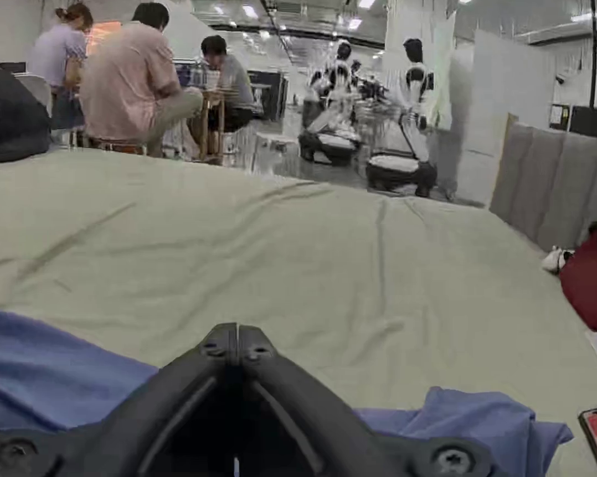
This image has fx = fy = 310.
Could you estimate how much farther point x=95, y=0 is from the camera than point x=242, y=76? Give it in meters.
1.92
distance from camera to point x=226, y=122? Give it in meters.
2.46
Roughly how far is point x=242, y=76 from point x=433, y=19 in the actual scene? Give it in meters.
4.38
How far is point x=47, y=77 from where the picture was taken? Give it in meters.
1.16
